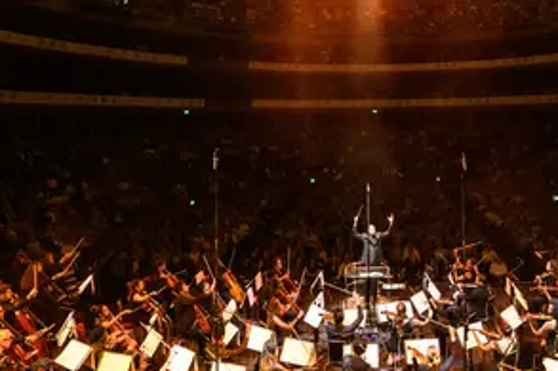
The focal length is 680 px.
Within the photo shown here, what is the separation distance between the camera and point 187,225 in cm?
1996

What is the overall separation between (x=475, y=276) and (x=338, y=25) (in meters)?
17.0

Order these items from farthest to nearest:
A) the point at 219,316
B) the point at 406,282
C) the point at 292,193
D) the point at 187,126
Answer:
the point at 187,126 > the point at 292,193 > the point at 406,282 > the point at 219,316

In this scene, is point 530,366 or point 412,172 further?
point 412,172

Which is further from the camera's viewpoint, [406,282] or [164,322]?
[406,282]

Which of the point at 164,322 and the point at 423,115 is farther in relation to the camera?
the point at 423,115

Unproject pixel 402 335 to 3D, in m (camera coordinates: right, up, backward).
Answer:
(1.98, -2.35, -10.95)

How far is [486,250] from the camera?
654 inches

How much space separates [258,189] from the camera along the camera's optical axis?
2366 centimetres

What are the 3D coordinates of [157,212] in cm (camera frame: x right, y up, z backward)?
(-340, -69, -2054)

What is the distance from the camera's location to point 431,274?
54.9 feet

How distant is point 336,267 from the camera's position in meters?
17.7

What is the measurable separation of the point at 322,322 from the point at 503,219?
8777 mm

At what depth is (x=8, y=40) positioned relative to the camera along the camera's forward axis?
20107mm

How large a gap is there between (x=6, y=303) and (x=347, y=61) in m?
21.1

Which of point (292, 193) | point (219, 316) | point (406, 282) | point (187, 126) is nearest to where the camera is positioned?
point (219, 316)

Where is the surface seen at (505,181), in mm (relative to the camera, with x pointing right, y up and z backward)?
(7756, 102, -22663)

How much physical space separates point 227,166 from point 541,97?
12.5 metres

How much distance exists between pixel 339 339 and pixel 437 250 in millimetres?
6431

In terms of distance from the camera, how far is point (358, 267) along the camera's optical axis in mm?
16123

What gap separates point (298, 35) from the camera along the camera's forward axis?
27.5m

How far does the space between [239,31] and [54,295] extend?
16.2 metres

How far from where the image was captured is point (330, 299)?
16.4 m
